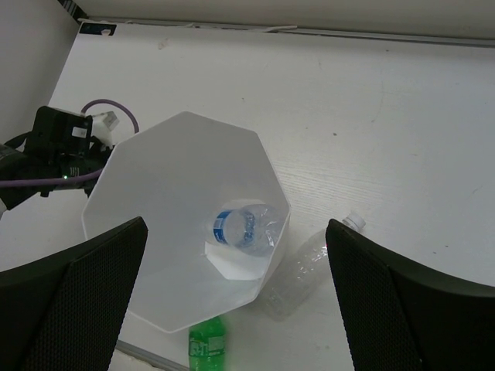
gripper approach offset of the green bottle at (206, 335) (cm)	4
the green bottle at (206, 335) lateral offset from jaws (cm; use signs: + is right)	-6
